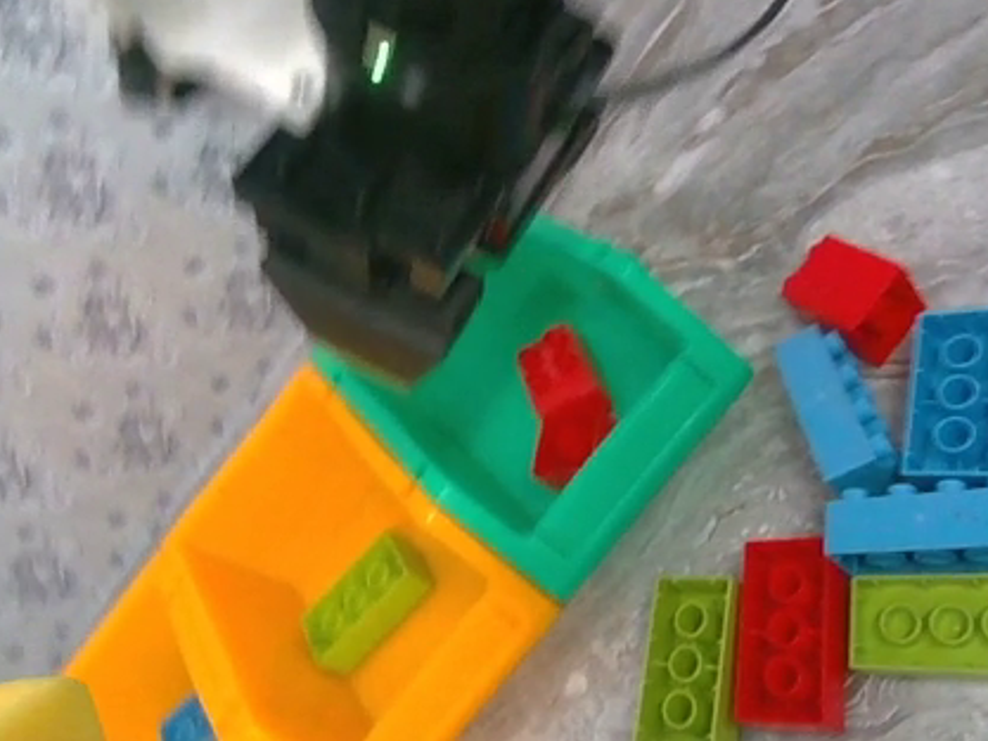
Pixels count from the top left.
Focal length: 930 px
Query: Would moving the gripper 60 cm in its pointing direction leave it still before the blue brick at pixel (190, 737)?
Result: no
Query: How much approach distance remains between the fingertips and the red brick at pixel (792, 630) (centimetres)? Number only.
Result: 18.7
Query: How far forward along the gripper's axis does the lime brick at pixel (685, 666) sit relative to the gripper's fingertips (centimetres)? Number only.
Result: 19.3
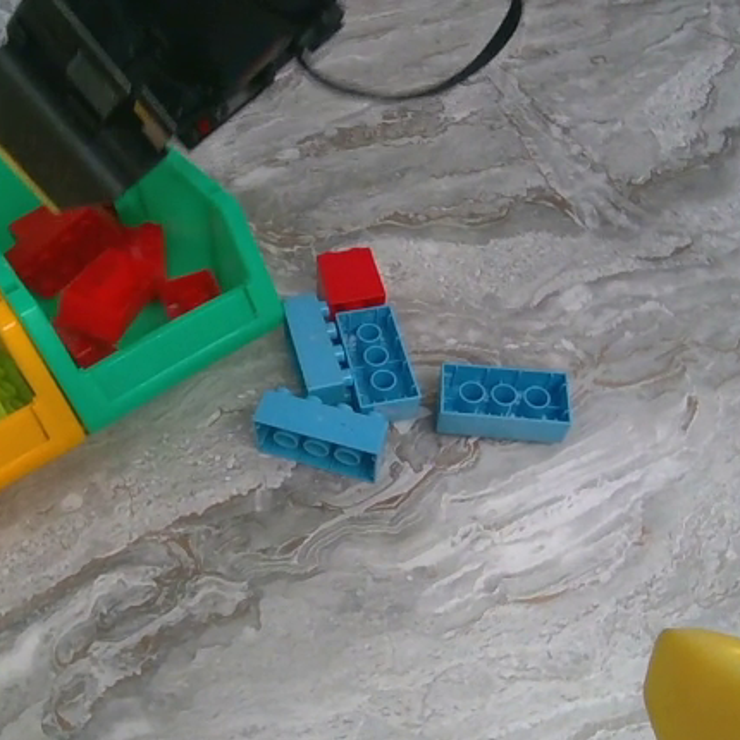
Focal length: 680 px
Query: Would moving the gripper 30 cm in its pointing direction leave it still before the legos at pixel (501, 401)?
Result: no
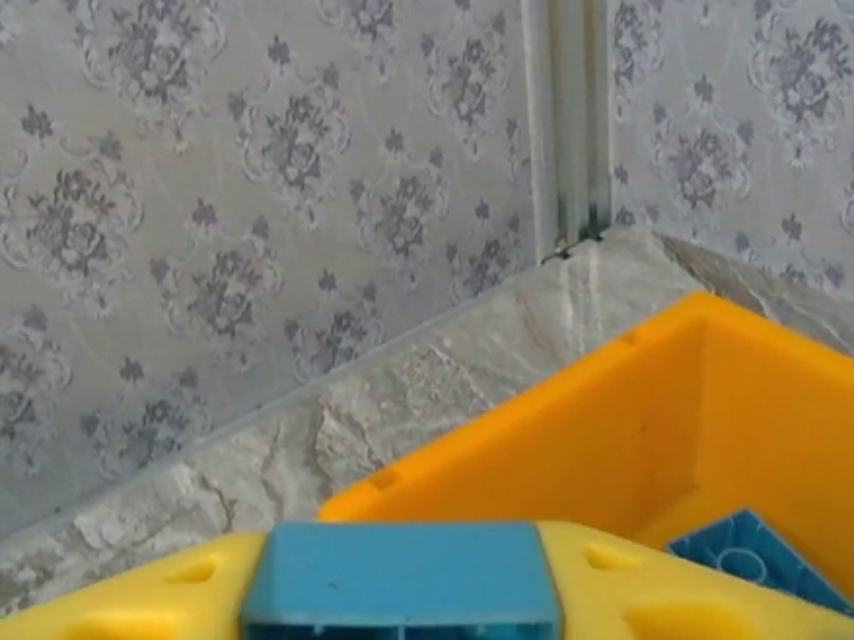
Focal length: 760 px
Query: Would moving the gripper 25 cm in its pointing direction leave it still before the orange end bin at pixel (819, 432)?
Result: no
